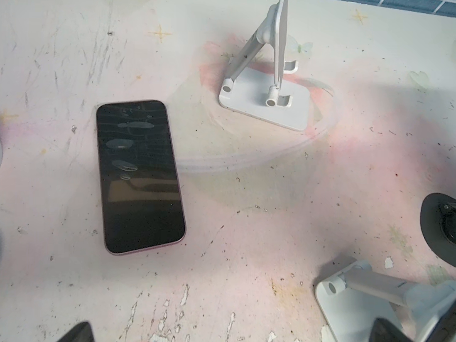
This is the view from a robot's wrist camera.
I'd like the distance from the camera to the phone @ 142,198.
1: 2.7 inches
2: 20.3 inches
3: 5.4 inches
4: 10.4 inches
4
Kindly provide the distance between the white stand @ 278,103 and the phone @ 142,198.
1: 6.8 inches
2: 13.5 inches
1
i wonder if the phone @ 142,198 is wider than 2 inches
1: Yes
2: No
1
